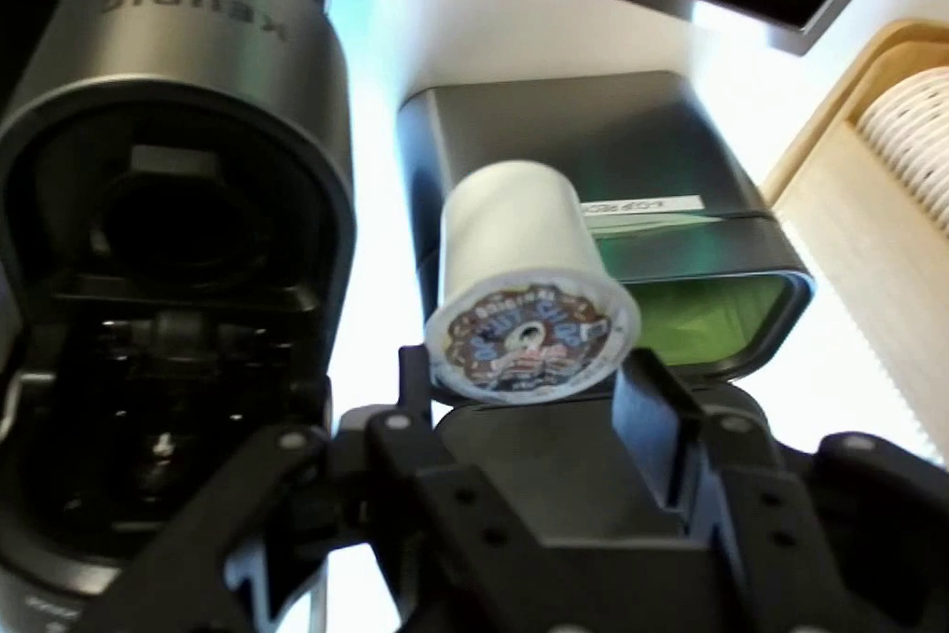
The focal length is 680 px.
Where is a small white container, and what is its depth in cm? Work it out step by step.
Pixel: (536, 322)
Edges: (426, 336), (595, 245)
Span in pixels = sqrt((595 - 426)**2 + (336 - 245)**2) = 192 px
Real span ~ 4.3 cm
Distance = focal length * real span / span in pixels = 680 * 4.3 / 192 = 15.2 cm
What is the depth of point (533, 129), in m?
0.479
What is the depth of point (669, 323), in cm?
48.9
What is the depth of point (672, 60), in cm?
51.2
